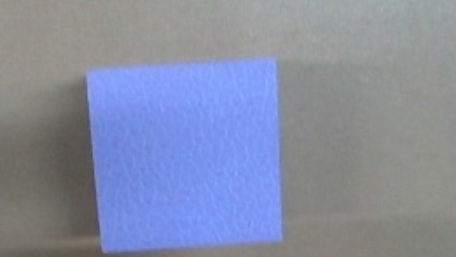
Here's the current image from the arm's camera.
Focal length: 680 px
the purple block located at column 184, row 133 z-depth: 21 cm.
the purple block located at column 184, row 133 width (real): 6 cm.
